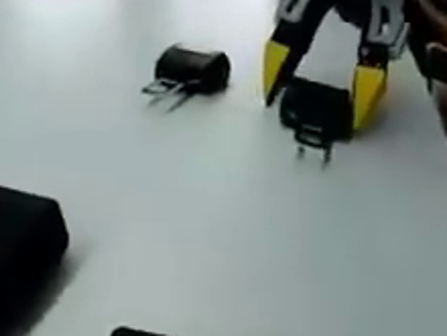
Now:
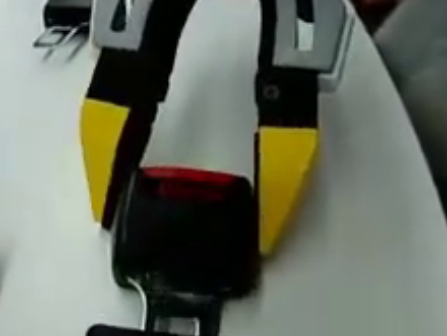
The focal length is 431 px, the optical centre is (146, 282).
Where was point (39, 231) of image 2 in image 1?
[118, 242]
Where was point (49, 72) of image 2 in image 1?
[153, 117]
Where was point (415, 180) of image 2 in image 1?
out of view
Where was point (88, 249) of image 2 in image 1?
[159, 266]
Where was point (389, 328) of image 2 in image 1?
out of view
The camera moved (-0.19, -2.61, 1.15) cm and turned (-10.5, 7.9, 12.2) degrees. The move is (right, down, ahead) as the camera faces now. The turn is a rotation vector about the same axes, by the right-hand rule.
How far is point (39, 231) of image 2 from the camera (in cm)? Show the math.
Match in image 1: (118, 242)
Lens distortion: small
With the camera's turn undone = (118, 242) rotated by (10.5, -7.9, -12.2) degrees = (39, 173)
Parallax in y = 173 - 231 = -58 px
Pixels from centre = 173 - 282 = -109 px
Depth = (focal length * move down - pixels from centre * move ahead) / parallax = (431 * (-2.61) - (-109) * 1.15) / (-58) = (-1124.91 - (-125.35)) / (-58) = -999.56 / (-58) = 17.2 cm
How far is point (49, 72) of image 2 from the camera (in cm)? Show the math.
Match in image 1: (153, 117)
Lens distortion: too large to triangulate
Depth by eye: about 23.9 cm
